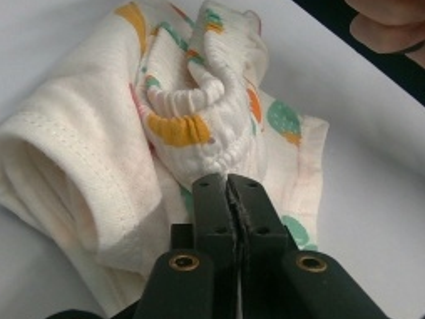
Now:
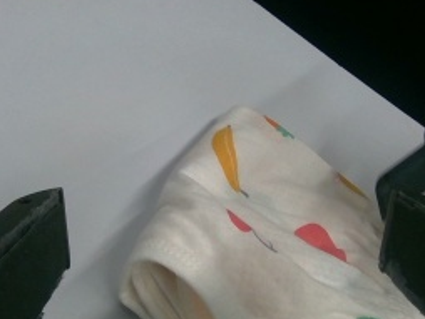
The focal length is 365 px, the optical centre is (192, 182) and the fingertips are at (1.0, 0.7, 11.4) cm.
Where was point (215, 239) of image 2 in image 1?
[108, 118]
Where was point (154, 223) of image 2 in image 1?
[31, 97]
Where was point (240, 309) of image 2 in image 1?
[129, 205]
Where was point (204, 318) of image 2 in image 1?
[86, 215]
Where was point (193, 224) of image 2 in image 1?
[82, 99]
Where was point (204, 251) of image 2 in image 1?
[93, 132]
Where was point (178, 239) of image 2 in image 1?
[59, 116]
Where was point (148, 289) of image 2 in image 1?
[30, 184]
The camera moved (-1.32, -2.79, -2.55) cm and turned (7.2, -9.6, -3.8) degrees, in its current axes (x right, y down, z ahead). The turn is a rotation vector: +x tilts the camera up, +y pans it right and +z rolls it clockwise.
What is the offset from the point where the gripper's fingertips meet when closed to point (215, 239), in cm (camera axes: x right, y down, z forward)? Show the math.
Same point in image 1: (108, 118)
Lens distortion: small
Without the rotation = (108, 118) rotated by (-7.2, 9.6, 3.8) degrees = (174, 162)
Shift in y = 162 − 239 = -77 px
Pixels from centre = 162 − 182 = -20 px
Depth = (focal length × move down − pixels from centre × move ahead) ÷ shift = (365 × (-2.79) − (-20) × (-2.55)) ÷ (-77) = (-1018.35 − 51) ÷ (-77) = -1069.35 ÷ (-77) = 13.9 cm
Right of the camera = (x − centre x) × depth ÷ focal length = (215 − 192) × 13.9 ÷ 365 = 0.9 cm
Down from the camera = (y − centre y) × depth ÷ focal length = (239 − 182) × 13.9 ÷ 365 = 2.2 cm
From the fingertips = (right, down, depth) − fingertips = (0.9, 2.2, 13.9) − (1.0, 0.7, 11.4) = (-0.1, 1.5, 2.5) cm
If I closed now, would that point be between the fingertips? no
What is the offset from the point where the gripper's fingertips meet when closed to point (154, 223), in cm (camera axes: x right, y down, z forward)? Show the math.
Same point in image 1: (31, 97)
Lens distortion: small
Without the rotation = (31, 97) rotated by (-7.2, 9.6, 3.8) degrees = (106, 140)
Shift in y = 140 − 223 = -83 px
Pixels from centre = 140 − 182 = -42 px
Depth = (focal length × move down − pixels from centre × move ahead) ÷ shift = (365 × (-2.79) − (-42) × (-2.55)) ÷ (-83) = (-1018.35 − 107.1) ÷ (-83) = -1125.45 ÷ (-83) = 13.6 cm
Right of the camera = (x − centre x) × depth ÷ focal length = (154 − 192) × 13.6 ÷ 365 = -1.4 cm
Down from the camera = (y − centre y) × depth ÷ focal length = (223 − 182) × 13.6 ÷ 365 = 1.5 cm
From the fingertips = (right, down, depth) − fingertips = (-1.4, 1.5, 13.6) − (1.0, 0.7, 11.4) = (-2.4, 0.8, 2.2) cm
If I closed now, would that point be between the fingertips? no
